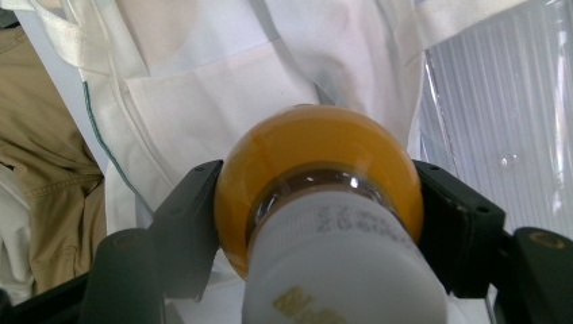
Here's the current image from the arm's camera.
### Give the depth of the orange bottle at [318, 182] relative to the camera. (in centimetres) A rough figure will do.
Depth: 7 centimetres.

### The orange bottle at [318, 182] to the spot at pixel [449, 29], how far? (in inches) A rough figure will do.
5 inches or so.

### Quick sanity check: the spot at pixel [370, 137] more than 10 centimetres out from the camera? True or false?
False.

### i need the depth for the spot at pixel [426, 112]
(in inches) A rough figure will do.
Approximately 10 inches.

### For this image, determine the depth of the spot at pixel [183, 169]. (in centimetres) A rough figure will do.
It's roughly 22 centimetres from the lens.

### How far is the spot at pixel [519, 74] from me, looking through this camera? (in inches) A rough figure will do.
The depth is 9 inches.

